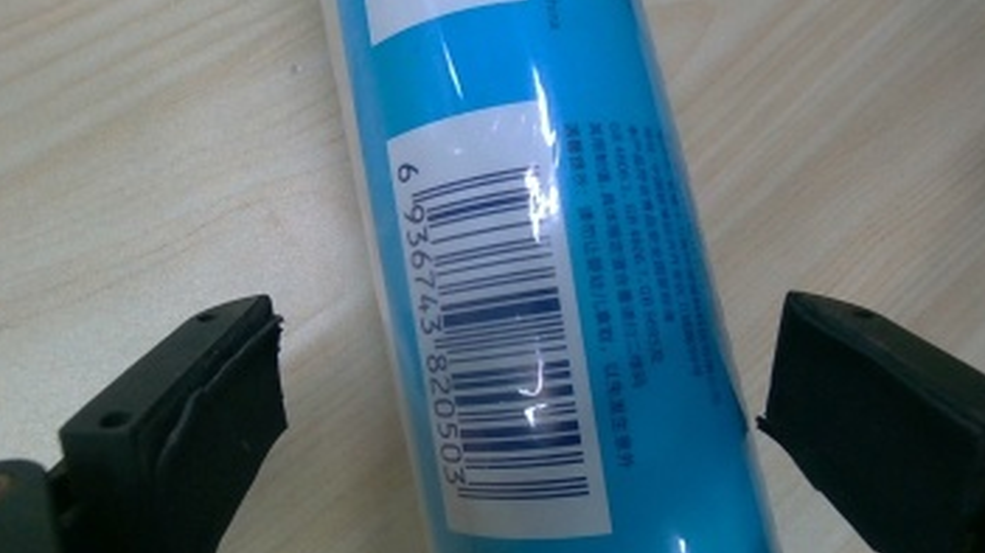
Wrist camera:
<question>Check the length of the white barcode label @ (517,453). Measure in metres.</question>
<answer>about 0.060 metres</answer>
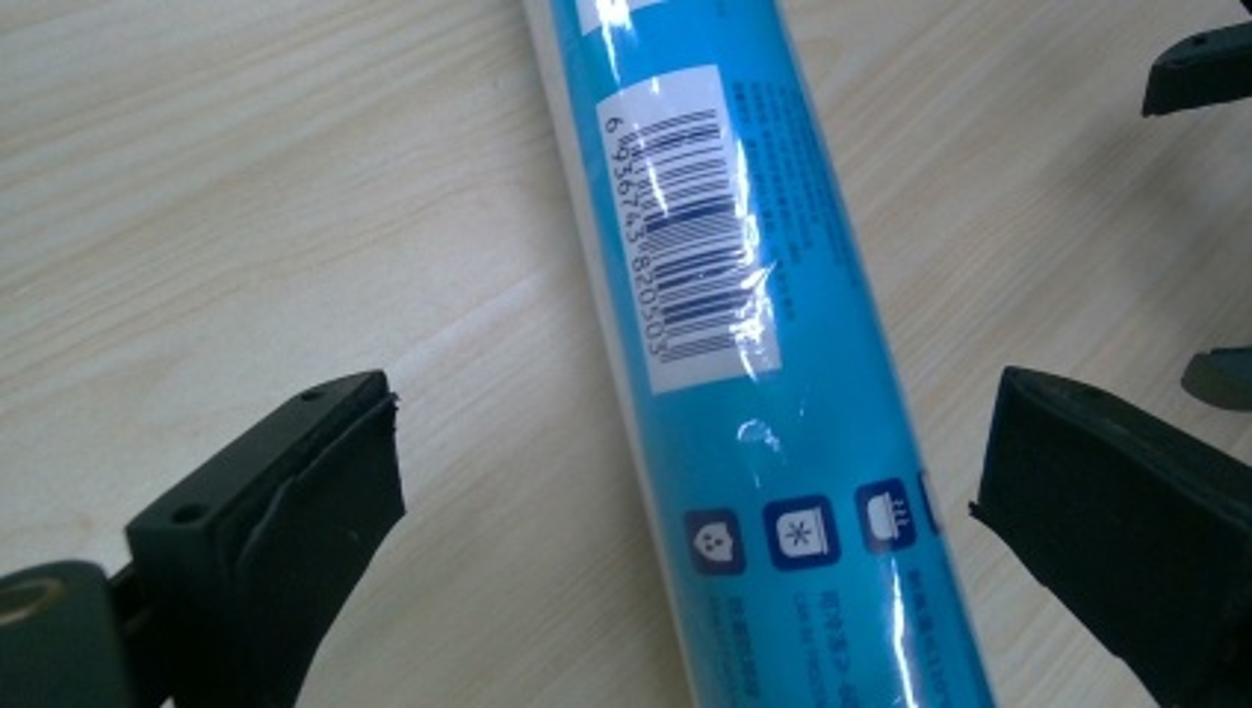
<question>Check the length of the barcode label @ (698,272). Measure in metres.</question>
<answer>about 0.060 metres</answer>
